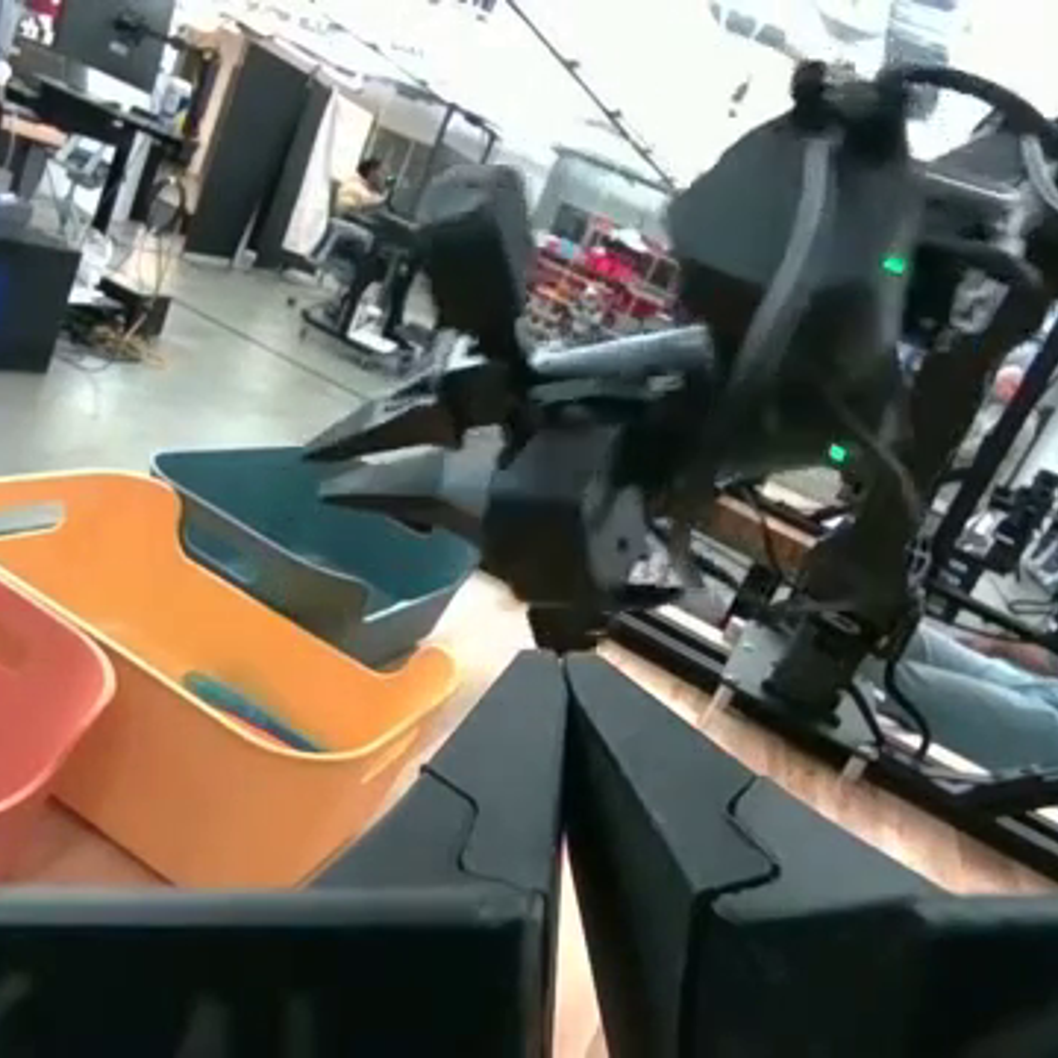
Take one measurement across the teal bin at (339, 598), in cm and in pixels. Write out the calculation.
Physical size ≈ 18.1 cm
Opposite edges: (156, 456), (440, 616)
Size in pixels = sqrt((440 - 156)^2 + (616 - 456)^2) = 326 px
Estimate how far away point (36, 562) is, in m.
0.427
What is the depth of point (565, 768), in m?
0.083
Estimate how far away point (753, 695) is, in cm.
73.3
